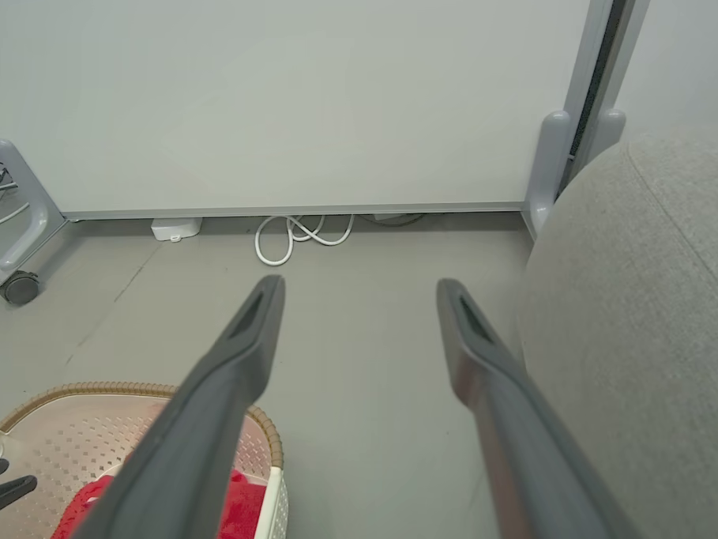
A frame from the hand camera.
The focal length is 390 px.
closer: pixel (65, 296) or pixel (231, 26): Pixel (231, 26)
the pale panel at (257, 98) range from camera: 592 mm
front-most of pixel (687, 78), pixel (9, 447): Pixel (9, 447)
